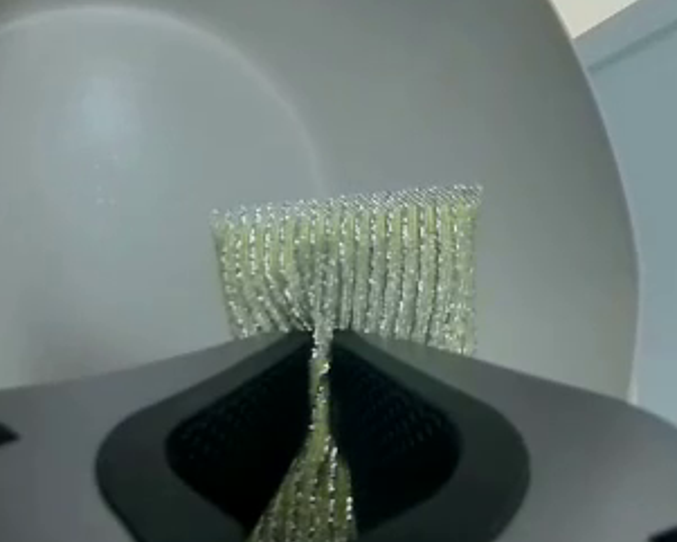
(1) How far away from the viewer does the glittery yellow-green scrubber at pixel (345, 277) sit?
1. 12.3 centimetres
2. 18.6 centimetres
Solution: 1.
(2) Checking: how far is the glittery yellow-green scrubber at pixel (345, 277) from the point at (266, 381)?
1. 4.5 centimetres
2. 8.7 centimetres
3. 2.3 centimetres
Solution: 1.
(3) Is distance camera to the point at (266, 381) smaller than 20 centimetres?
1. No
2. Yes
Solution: 2.
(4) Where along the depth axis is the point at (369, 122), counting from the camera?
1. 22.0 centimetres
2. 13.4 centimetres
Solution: 2.
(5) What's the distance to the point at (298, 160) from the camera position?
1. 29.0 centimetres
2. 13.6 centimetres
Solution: 2.
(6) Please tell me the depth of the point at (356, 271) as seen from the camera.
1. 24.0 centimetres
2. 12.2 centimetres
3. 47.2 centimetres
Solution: 2.
